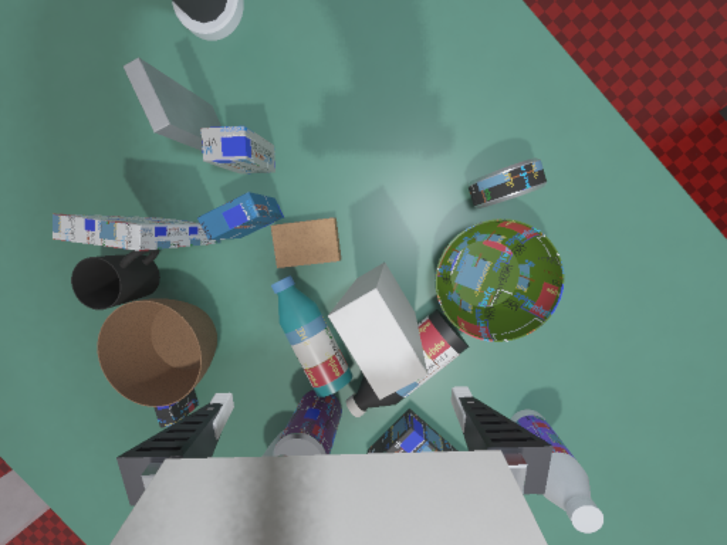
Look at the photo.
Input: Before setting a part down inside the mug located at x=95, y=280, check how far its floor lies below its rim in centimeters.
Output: 7.6 cm
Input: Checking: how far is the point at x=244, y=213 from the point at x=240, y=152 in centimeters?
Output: 6.8 cm
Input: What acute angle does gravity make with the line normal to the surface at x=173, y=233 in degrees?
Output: 90°
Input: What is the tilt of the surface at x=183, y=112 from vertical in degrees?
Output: 0°
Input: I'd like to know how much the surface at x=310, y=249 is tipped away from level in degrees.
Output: 0°
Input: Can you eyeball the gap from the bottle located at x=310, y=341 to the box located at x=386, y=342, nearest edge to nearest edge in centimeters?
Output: 6.3 cm
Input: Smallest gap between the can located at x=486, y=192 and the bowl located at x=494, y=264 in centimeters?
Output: 1.6 cm
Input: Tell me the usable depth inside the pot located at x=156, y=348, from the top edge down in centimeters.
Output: 7.6 cm
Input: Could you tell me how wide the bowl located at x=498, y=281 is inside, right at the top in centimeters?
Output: 14.3 cm
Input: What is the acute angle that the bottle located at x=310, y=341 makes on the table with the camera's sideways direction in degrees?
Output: 63°
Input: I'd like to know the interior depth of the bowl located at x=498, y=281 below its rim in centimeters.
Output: 6.7 cm
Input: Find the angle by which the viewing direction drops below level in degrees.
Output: 81°
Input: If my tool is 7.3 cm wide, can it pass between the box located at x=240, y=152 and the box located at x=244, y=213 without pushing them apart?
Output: No
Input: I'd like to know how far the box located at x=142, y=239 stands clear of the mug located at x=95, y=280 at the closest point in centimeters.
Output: 1.0 cm
